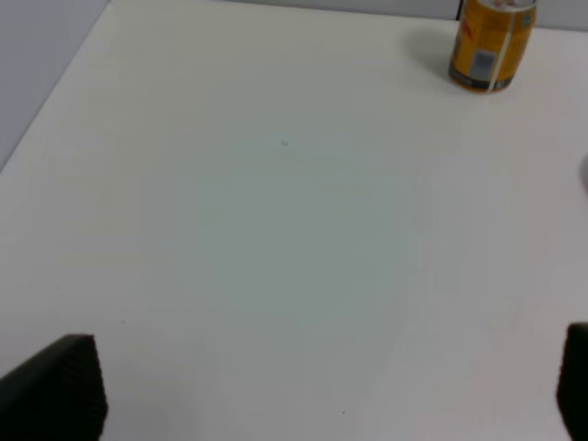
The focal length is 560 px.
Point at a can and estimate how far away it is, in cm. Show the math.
Position in the image: (491, 44)
Endpoints: (457, 34), (524, 50)
Size in pixels = √((524 − 457)² + (50 − 34)²) = 69 px
Real size ≈ 6.2 cm
Distance from the camera = focal length × real size / size in pixels = 560 × 6.2 / 69 = 50.3 cm
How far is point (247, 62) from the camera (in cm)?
58.2
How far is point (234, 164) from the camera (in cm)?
48.3
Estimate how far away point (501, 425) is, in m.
0.34
